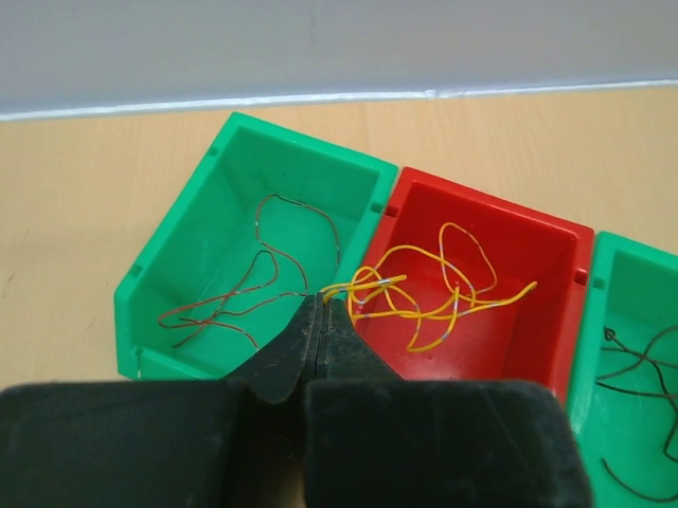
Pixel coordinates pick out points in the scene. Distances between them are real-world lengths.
The Euclidean distance from the spot at pixel <487, 164> to the spot at pixel <305, 199> measures 15.9 centimetres.
The range from the camera to the spot at pixel <68, 84> is 35.8 centimetres.
Weighing the spot at pixel <613, 394> against the spot at pixel <191, 73> for camera distance, the nearer is the spot at pixel <613, 394>.
